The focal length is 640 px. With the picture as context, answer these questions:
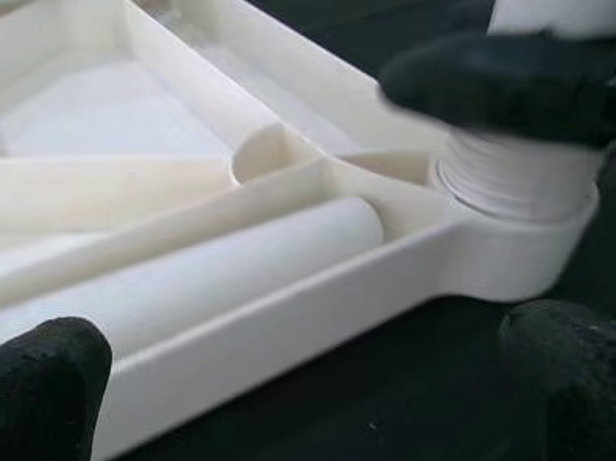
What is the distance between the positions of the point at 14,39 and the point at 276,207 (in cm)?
21.8

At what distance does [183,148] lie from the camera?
32.1 centimetres

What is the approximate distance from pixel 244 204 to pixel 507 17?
0.104m

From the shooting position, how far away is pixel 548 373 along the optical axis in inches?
3.34

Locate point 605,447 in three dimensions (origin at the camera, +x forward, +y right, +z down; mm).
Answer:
(74, 34, 25)

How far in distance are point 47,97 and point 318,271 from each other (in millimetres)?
222

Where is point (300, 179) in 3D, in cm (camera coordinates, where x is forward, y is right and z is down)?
(24.4, -0.3, -1.9)

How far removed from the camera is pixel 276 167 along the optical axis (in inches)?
10.47

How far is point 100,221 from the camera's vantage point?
0.830 ft

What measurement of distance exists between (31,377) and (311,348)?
148 mm

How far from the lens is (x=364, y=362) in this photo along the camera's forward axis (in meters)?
0.226

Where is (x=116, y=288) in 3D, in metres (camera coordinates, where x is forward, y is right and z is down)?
(0.193, -0.059, 0.018)

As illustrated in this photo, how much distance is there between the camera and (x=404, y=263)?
218mm

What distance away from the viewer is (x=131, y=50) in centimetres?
39.7

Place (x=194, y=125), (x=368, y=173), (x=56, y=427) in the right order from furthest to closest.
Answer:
1. (x=194, y=125)
2. (x=368, y=173)
3. (x=56, y=427)

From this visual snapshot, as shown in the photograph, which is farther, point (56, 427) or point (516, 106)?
point (516, 106)

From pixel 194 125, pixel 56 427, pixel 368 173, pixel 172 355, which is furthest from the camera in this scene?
pixel 194 125

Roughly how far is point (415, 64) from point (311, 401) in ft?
0.374

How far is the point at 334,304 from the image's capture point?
0.685 ft

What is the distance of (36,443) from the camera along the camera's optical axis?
0.070 m

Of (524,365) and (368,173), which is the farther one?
(368,173)

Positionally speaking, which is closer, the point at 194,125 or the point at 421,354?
the point at 421,354

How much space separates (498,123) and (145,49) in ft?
0.817
